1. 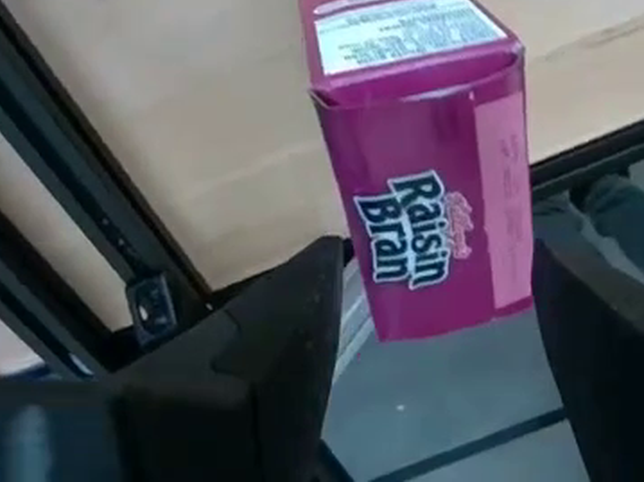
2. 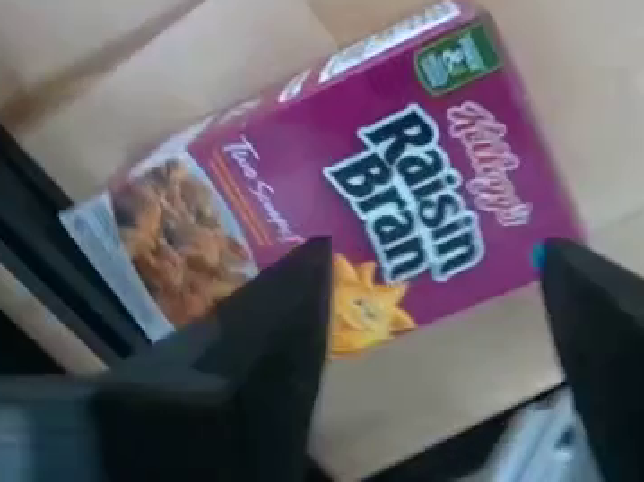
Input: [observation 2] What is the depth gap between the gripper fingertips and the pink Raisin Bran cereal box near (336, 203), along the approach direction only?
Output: Around 4.4 centimeters.
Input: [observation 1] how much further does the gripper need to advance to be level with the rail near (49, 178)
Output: Around 11.6 centimeters.
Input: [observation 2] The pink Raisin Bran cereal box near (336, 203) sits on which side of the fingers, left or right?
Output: Left.
